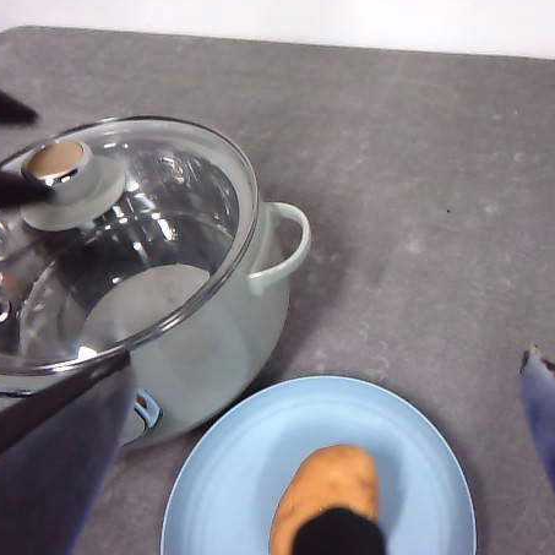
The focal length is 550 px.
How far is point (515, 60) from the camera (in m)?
0.694
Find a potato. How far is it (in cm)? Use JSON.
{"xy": [337, 475], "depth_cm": 33.7}
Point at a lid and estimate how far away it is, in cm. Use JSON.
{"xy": [59, 284], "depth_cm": 47.4}
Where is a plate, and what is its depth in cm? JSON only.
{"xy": [234, 478], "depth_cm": 39.7}
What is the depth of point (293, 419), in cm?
41.7
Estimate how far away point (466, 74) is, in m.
0.688
